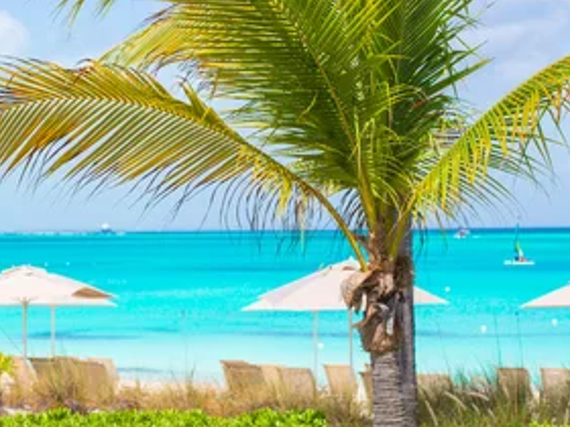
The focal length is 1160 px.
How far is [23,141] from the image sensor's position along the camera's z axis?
674cm

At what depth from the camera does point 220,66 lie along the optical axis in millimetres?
6712

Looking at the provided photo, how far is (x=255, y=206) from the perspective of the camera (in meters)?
6.99

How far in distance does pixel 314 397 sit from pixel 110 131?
17.4ft

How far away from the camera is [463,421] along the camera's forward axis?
9.35m

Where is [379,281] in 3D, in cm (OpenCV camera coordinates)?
(55, 40, 683)

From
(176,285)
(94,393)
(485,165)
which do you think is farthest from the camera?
(176,285)

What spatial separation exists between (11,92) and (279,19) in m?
1.62

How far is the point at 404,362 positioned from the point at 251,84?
6.82 ft

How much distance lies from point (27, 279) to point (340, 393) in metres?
7.80

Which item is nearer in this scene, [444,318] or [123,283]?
[444,318]

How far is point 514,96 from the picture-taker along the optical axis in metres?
6.49

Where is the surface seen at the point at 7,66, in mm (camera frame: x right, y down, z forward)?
(-1594, -846, 6606)

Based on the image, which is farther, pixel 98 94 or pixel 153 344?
pixel 153 344

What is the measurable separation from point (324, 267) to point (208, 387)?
3344 mm

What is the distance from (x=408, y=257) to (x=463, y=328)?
103ft

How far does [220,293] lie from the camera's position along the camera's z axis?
51031mm

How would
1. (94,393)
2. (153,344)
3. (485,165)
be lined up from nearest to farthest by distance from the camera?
1. (485,165)
2. (94,393)
3. (153,344)

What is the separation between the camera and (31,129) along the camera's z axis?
670cm

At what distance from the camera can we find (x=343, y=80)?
6.64 metres

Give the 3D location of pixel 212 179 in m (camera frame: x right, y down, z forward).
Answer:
(-0.43, -0.20, 6.98)

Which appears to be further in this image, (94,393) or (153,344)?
(153,344)

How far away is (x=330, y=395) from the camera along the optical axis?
1155 cm
